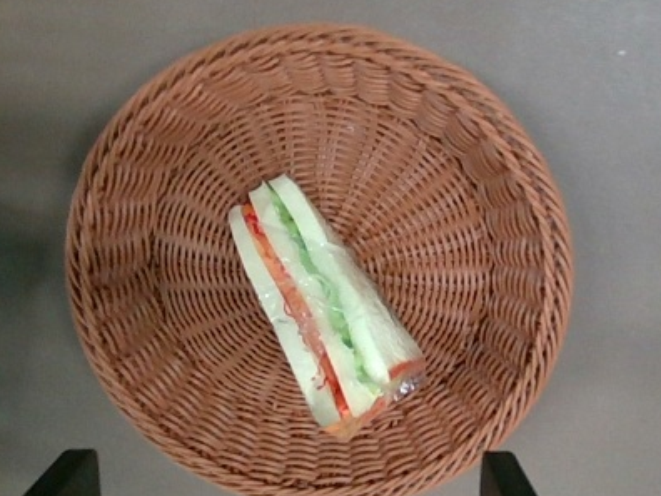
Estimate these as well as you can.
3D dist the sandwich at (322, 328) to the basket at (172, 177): 151 millimetres
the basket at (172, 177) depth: 407 millimetres
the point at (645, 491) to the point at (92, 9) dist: 487 millimetres
